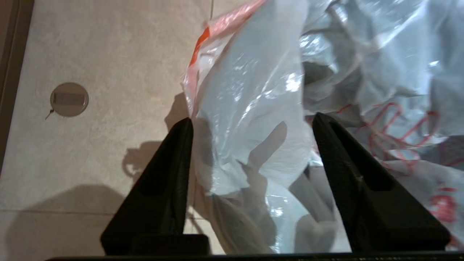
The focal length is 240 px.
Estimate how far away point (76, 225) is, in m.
0.373
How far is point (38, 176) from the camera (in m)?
0.376
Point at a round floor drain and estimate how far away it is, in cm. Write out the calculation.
Position in the image: (68, 99)
Edge pixels: (50, 99), (88, 99)
Size in pixels = 88 - 50 = 38 px
Real size ≈ 6.0 cm
Distance from the camera = focal length * real size / size in pixels = 240 * 6.0 / 38 = 37.9 cm
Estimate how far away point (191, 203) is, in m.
0.407
